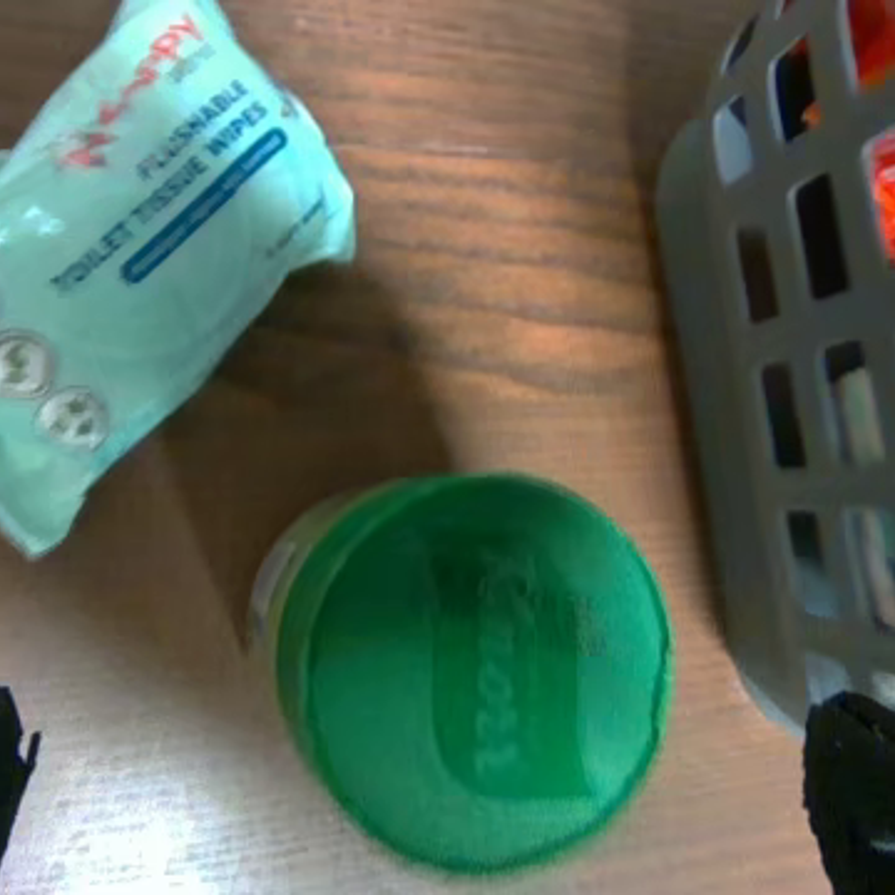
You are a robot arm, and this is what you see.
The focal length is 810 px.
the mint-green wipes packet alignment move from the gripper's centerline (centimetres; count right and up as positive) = (-7.3, 3.2)
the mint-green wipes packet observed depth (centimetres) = 15.7
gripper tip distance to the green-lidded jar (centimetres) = 3.6
